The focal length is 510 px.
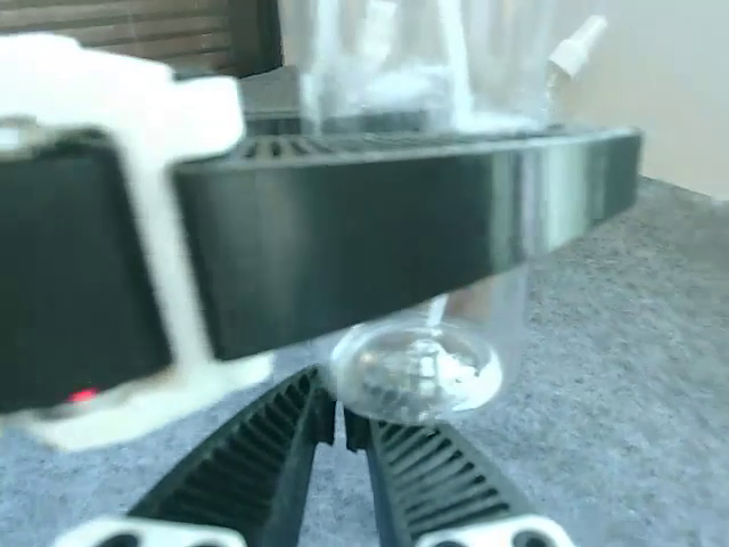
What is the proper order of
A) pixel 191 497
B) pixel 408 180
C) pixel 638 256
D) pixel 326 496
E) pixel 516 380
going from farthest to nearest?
pixel 638 256, pixel 516 380, pixel 326 496, pixel 191 497, pixel 408 180

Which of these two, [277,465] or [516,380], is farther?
[516,380]

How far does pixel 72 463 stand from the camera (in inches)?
8.85

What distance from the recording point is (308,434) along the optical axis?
0.107 meters

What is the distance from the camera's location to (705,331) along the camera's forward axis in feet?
0.935

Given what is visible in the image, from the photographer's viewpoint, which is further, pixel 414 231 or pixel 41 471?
pixel 41 471

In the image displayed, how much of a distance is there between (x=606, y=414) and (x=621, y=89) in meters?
0.286

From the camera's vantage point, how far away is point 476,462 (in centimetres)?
9.0

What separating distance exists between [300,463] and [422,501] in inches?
1.07

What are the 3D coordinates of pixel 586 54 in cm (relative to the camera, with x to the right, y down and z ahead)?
(12.8, -13.4, 31.5)

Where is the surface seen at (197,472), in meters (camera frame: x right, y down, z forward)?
(-0.030, 0.033, 0.087)

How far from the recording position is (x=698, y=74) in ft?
1.213

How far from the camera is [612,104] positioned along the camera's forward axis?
16.59 inches

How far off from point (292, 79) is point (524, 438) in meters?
0.562

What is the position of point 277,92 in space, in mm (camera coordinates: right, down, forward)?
(-120, -218, 619)

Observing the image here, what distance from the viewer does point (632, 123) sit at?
418mm

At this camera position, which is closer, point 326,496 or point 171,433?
point 326,496

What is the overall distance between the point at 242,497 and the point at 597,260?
1.014ft

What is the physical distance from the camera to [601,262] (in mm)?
338

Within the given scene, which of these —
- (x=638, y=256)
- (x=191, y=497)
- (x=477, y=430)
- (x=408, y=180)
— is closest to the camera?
(x=408, y=180)

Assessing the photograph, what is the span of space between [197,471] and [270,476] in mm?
12

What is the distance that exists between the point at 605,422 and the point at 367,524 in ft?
0.392

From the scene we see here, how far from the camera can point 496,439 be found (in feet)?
0.764
